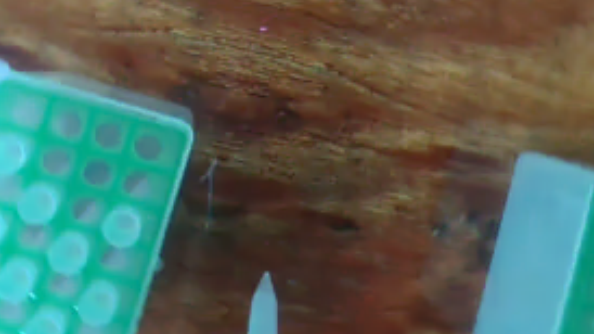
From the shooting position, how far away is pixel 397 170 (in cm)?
43.7

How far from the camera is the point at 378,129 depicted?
0.434 m

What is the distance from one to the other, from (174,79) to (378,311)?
0.452 feet

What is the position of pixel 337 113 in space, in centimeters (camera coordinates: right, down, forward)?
(1.8, -2.4, 43.3)

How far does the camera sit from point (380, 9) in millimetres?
429

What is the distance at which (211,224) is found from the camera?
436 millimetres

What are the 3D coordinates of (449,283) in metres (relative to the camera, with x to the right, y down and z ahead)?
(0.068, 0.052, 0.443)

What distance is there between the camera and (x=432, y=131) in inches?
17.13

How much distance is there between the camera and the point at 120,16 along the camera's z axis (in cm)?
42.7

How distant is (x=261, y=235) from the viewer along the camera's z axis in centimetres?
43.8

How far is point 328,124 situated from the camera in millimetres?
433

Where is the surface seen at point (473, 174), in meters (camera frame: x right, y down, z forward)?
(0.078, 0.003, 0.437)

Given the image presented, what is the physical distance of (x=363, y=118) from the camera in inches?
17.06
